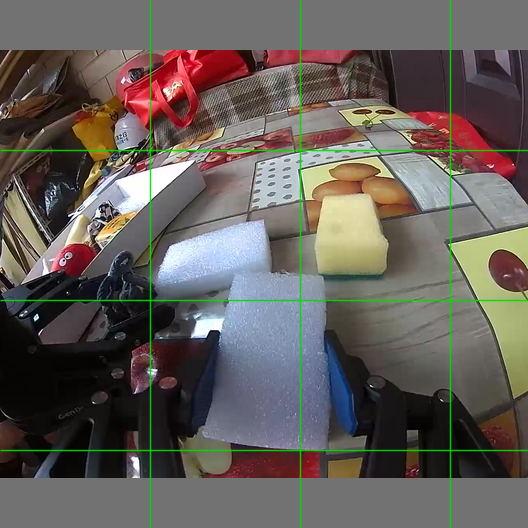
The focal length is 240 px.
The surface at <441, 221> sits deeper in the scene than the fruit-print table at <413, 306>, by 1.3 inches.
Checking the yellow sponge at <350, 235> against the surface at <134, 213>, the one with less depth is the yellow sponge at <350, 235>.
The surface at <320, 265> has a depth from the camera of 5.8 inches.
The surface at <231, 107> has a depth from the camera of 24.2 inches.
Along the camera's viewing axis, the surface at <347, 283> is 5.8 inches out.
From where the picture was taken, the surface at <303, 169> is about 10.7 inches away.
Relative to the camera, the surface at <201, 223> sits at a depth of 10.0 inches.
